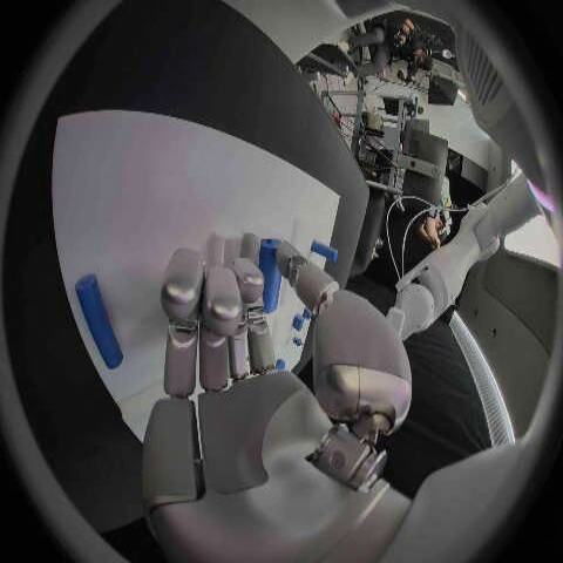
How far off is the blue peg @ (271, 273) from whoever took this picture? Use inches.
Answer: 5.9 in
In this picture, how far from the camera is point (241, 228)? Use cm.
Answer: 13.8 cm
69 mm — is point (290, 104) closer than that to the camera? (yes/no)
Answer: No
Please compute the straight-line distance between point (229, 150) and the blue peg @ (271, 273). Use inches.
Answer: 3.7 in
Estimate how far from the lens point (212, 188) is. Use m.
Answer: 0.105 m
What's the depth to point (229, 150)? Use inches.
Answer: 4.0 in
